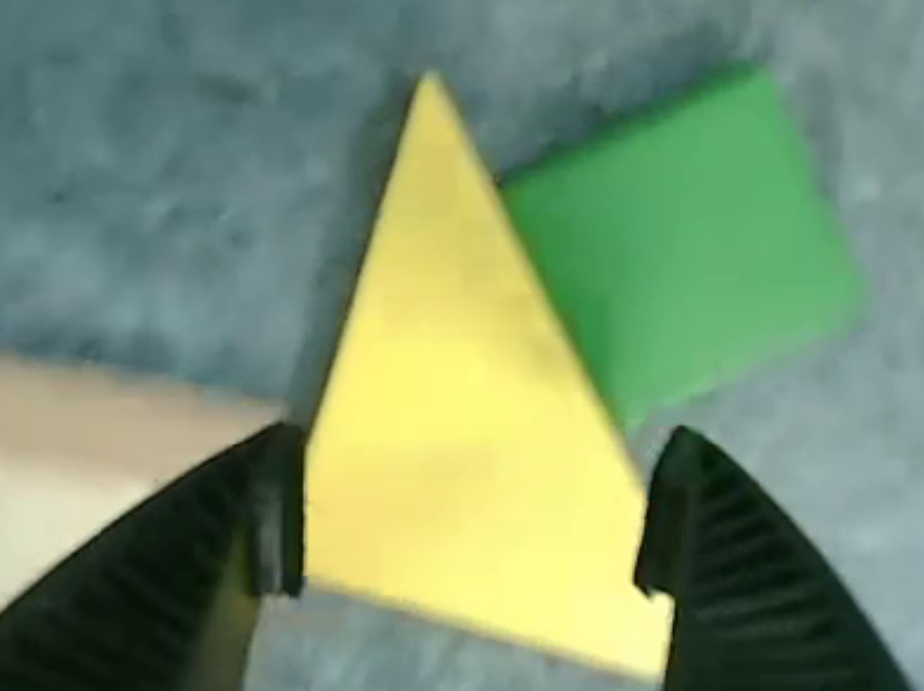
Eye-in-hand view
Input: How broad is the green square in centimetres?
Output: Somewhere near 3.5 centimetres.
